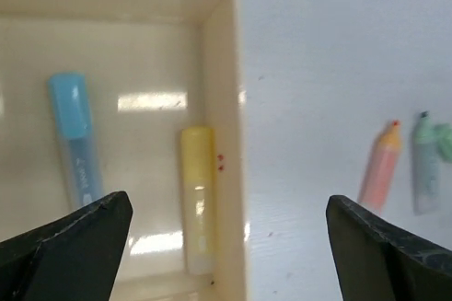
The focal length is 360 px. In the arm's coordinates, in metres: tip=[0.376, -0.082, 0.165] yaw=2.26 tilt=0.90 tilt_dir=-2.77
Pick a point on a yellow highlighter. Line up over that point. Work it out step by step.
Yellow highlighter: at (198, 137)
Where the gripper would land: (166, 175)
Gap right in the picture ≈ 0.021 m
Gap up in the picture ≈ 0.030 m
Picture right, in the arm's axes = (cos(yaw), sin(yaw)) = (cos(2.26), sin(2.26)) = (-0.636, 0.772)
Picture up, in the arm's axes = (-sin(yaw), cos(yaw)) = (-0.772, -0.636)
Move = gap right × picture right + gap up × picture up = 0.021 × (-0.636, 0.772) + 0.030 × (-0.772, -0.636) = (-0.037, -0.003) m
New position = tip + move = (0.376, -0.082) + (-0.037, -0.003) = (0.339, -0.085) m
Distance to move = √((-0.037)² + (-0.003)²) = 0.037 m
Already lined up (within 0.02 m)? 0.037 ≥ 0.02, so no
